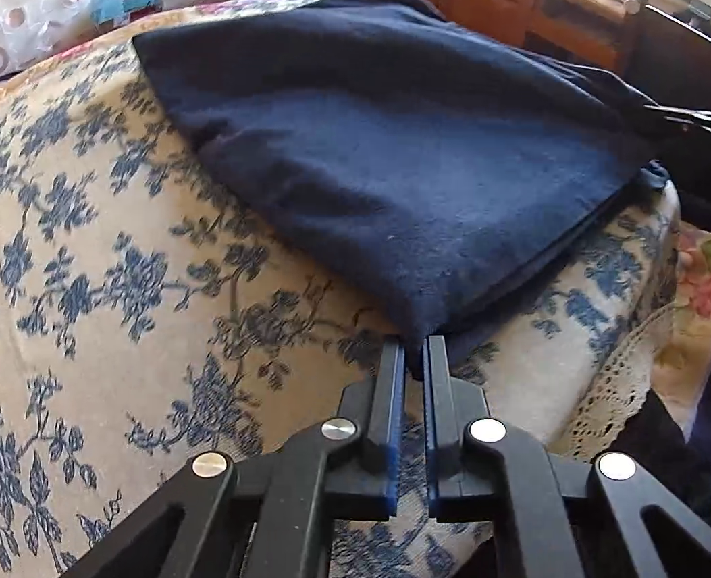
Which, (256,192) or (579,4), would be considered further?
(579,4)

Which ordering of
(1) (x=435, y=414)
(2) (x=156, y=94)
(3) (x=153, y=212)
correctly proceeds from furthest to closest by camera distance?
1. (2) (x=156, y=94)
2. (3) (x=153, y=212)
3. (1) (x=435, y=414)

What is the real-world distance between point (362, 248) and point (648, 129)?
0.233 m

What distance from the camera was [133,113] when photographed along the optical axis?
0.823 feet

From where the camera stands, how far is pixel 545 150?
0.713ft

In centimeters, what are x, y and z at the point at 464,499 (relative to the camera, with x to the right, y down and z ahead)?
(1.8, 3.9, 6.7)

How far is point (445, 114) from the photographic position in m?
0.229

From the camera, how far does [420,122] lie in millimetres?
224

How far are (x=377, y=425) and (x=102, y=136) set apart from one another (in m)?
0.267

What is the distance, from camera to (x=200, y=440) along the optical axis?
13.5 cm

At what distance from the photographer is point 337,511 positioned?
0.071 m

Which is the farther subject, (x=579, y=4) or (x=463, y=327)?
(x=579, y=4)

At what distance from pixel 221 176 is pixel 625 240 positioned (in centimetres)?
23.7

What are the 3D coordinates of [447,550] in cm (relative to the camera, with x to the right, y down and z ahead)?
(2.7, 8.8, 11.7)

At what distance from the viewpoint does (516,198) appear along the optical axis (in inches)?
7.50

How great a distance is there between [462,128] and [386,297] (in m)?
0.127

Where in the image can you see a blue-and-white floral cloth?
(53,267)

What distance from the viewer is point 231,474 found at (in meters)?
0.071

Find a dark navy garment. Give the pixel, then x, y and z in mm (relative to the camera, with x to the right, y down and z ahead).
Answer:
(384, 146), at (14, -74, 209)
